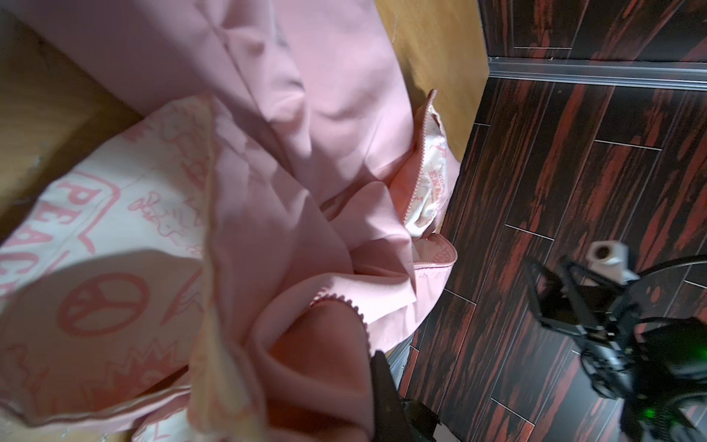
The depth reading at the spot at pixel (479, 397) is 0.72 m.
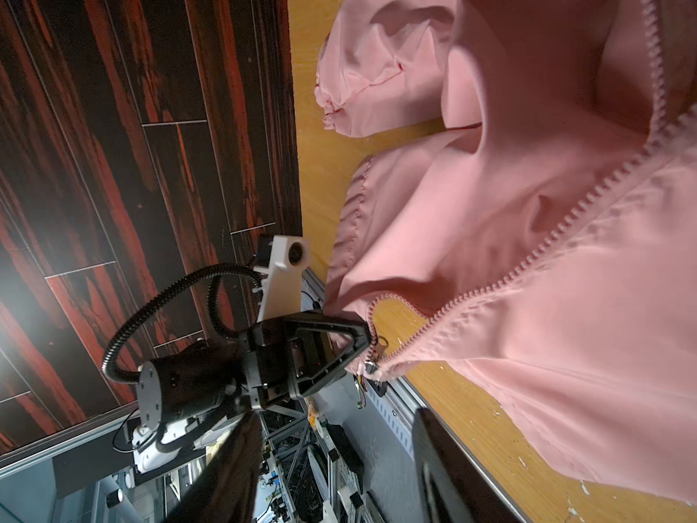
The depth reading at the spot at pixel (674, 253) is 0.11 m.
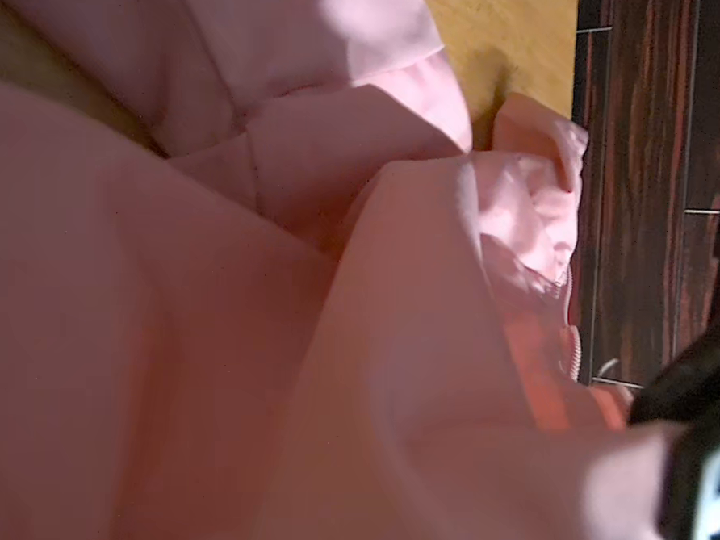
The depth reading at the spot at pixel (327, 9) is 0.25 m.
